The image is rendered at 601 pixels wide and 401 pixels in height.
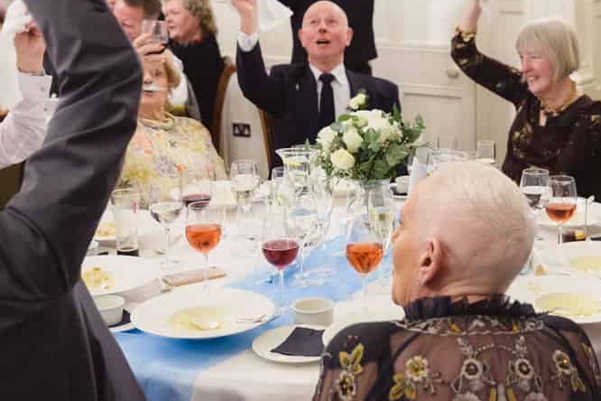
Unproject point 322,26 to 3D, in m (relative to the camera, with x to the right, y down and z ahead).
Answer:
(0.08, -0.63, 4.01)

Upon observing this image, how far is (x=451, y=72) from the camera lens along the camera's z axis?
5.66 meters

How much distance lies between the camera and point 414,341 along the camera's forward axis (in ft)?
4.64

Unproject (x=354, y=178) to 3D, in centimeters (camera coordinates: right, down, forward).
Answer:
(14, -6, 297)

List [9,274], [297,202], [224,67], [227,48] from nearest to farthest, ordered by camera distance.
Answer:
[9,274], [297,202], [224,67], [227,48]

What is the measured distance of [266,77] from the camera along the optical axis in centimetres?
421

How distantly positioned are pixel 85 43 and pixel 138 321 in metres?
0.85

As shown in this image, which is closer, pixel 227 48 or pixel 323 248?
pixel 323 248

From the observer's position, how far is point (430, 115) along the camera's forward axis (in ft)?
19.1

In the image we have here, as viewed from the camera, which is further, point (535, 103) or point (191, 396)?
point (535, 103)

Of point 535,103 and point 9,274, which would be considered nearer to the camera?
point 9,274

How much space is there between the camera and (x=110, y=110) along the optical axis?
4.56ft

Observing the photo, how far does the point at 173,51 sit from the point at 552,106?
235 centimetres

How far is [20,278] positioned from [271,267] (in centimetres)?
118

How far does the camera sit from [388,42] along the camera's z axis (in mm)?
5900

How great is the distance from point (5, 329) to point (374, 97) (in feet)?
9.27

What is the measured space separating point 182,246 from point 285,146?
1.64 meters

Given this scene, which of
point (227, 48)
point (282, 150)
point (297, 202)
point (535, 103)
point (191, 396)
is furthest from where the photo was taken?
point (227, 48)

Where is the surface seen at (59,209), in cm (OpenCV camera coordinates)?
(-29, 1, 138)

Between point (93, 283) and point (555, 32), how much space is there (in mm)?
1869

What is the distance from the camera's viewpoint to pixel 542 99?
367 centimetres

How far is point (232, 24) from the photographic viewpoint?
6.67 metres

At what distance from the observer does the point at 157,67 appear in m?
3.68
